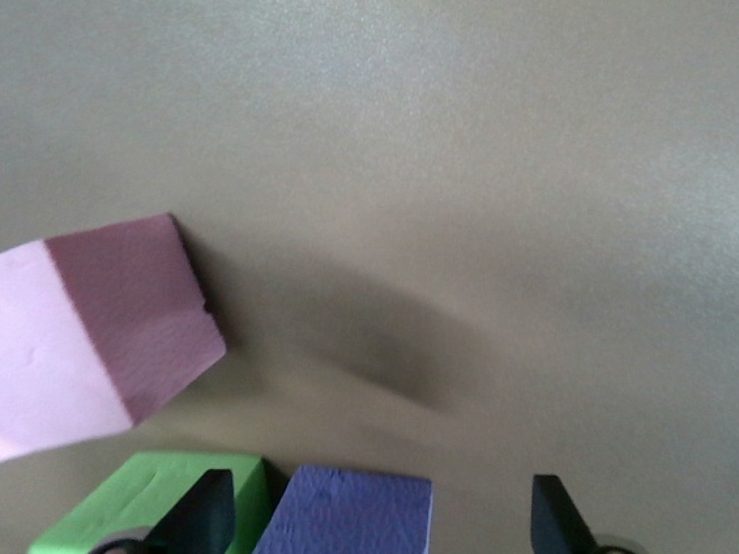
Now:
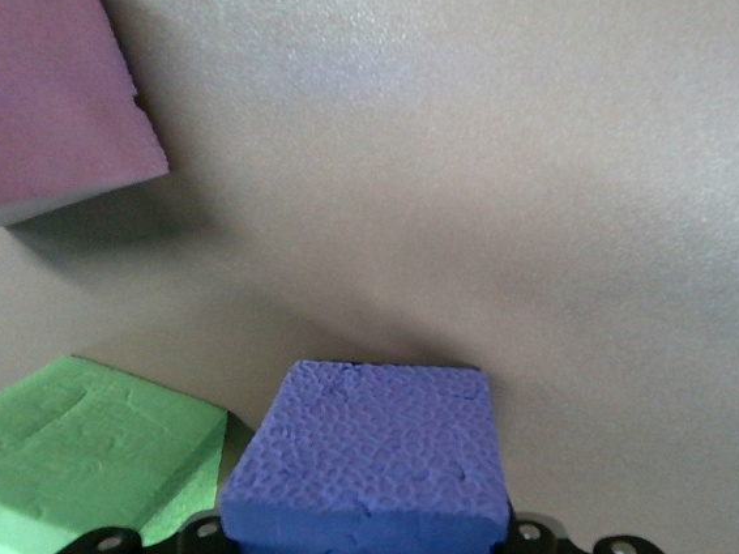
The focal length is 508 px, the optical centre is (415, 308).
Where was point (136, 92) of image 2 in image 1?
[205, 301]
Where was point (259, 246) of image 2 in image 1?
[291, 401]
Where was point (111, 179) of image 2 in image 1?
[195, 376]
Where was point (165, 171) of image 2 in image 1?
[224, 353]
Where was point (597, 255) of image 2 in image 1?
[532, 408]
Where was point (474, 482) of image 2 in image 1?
moved
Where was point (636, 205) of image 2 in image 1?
[557, 377]
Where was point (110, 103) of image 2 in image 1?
[191, 320]
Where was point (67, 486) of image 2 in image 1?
hidden
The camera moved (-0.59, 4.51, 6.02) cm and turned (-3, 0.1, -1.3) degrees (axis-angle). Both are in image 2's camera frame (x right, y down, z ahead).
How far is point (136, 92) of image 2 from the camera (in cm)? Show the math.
Same point in image 1: (205, 301)
Lens distortion: small
With the camera's turn undone = (205, 301) rotated by (3, -0.1, 1.3) degrees = (204, 270)
Parallax in y = 270 - 92 = 178 px
Pixels from centre = 270 - 308 = -38 px
Depth = (focal length * move down - pixels from centre * move ahead) / parallax = (508 * 4.51 - (-38) * 6.02) / 178 = (2291.08 - (-228.76)) / 178 = 2519.84 / 178 = 14.2 cm
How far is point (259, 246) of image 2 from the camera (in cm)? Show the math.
Same point in image 1: (291, 401)
Lens distortion: small
With the camera's turn undone = (291, 401) rotated by (3, -0.1, 1.3) degrees = (289, 371)
Parallax in y = 371 - 246 = 125 px
Pixels from centre = 371 - 308 = 63 px
Depth = (focal length * move down - pixels from centre * move ahead) / parallax = (508 * 4.51 - 63 * 6.02) / 125 = (2291.08 - 379.26) / 125 = 1911.82 / 125 = 15.3 cm
